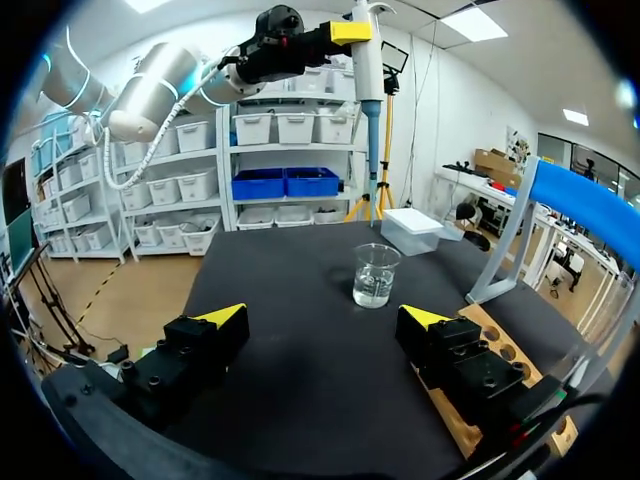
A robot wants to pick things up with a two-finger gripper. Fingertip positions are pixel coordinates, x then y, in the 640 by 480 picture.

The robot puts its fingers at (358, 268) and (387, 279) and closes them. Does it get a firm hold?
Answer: No

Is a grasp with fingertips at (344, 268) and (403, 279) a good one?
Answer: Yes

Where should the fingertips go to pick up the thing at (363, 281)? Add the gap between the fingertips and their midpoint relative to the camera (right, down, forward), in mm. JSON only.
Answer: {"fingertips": [[344, 267], [403, 277]], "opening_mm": 90, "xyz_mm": [74, 59, 304]}

